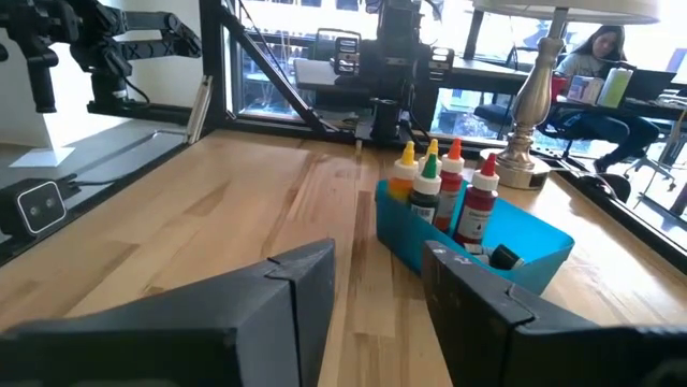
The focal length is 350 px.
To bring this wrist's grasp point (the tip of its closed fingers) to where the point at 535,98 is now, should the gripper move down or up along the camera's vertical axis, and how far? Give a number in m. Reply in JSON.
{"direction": "up", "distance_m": 0.180}

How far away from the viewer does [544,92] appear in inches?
22.99

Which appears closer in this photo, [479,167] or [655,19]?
[655,19]

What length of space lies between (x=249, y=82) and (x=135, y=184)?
1.288 feet

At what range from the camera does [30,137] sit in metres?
2.506

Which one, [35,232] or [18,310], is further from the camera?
[35,232]

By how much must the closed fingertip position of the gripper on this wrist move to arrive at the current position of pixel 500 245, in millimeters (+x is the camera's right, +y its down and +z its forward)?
(145, 36, 250)

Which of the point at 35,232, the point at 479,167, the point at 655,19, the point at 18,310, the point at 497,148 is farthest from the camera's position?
the point at 497,148

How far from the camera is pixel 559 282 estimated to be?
382 mm

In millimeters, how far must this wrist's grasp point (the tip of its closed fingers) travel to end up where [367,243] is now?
304

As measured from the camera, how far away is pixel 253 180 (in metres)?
0.529

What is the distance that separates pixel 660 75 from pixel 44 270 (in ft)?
9.594

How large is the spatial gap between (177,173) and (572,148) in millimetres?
3423

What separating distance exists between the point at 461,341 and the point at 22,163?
10.013 feet

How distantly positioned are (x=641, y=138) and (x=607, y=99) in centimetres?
79.7

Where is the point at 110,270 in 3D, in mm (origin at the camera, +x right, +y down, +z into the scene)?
(-225, 72, 322)

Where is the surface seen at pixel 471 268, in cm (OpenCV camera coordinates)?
(2.9, 1.8, 8.4)

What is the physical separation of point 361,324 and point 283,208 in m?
0.215

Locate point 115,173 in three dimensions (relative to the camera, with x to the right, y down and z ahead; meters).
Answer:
(-0.337, -0.028, 0.492)

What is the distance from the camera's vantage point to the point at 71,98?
258.5cm

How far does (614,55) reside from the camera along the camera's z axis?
6.817ft

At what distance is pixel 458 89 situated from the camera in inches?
41.74

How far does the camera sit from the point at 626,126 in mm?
2496

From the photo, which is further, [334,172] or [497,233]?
[334,172]

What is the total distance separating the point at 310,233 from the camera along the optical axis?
1.364ft

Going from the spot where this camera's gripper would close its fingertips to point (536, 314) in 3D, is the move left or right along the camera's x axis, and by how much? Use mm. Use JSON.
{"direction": "right", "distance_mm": 22}

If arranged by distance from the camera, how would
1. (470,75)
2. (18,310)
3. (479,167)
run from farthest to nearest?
(470,75), (479,167), (18,310)
